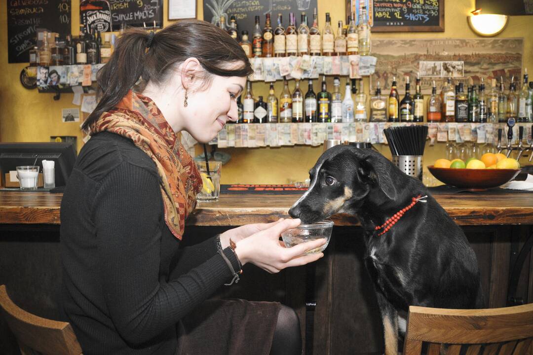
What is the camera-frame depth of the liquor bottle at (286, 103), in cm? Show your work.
Edges: (285, 79), (285, 122)
True span across the line of sight ≈ 35.1 cm
Span in the image = 122 - 79 = 43 px
Focal length ≈ 450 px
Distance = focal length · true span / span in the image = 450 · 35.1 / 43 = 367.3 cm
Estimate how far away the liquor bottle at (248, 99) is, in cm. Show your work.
Edges: (249, 80), (248, 123)
True span across the line of sight ≈ 34.4 cm
Span in the image = √((249 - 248)² + (123 - 80)²) = 43 px
Distance = focal length · true span / span in the image = 450 · 34.4 / 43 = 360.0 cm
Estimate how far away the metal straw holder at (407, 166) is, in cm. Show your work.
Edges: (392, 161), (422, 161)
True span across the line of sight ≈ 14.5 cm
Span in the image = 422 - 392 = 30 px
Distance = focal length · true span / span in the image = 450 · 14.5 / 30 = 217.5 cm
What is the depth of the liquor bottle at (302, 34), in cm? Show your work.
Edges: (303, 12), (302, 55)
True span across the line of sight ≈ 33.1 cm
Span in the image = √((303 - 302)² + (55 - 12)²) = 43 px
Distance = focal length · true span / span in the image = 450 · 33.1 / 43 = 346.4 cm
